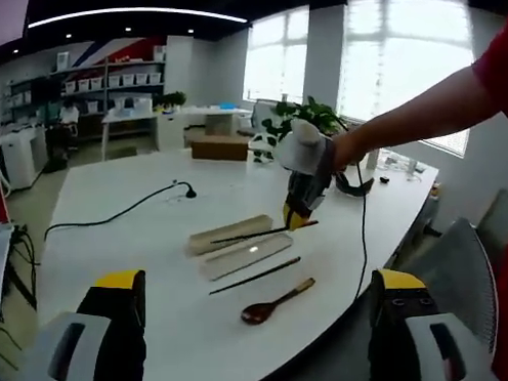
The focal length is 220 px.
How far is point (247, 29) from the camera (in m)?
4.434
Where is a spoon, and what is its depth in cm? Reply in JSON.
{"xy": [256, 312], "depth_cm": 32.7}
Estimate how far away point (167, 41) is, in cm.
481.0
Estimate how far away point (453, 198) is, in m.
1.799
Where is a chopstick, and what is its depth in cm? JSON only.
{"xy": [292, 261], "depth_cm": 47.9}
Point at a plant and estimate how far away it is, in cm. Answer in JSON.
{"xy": [320, 115], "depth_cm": 107.6}
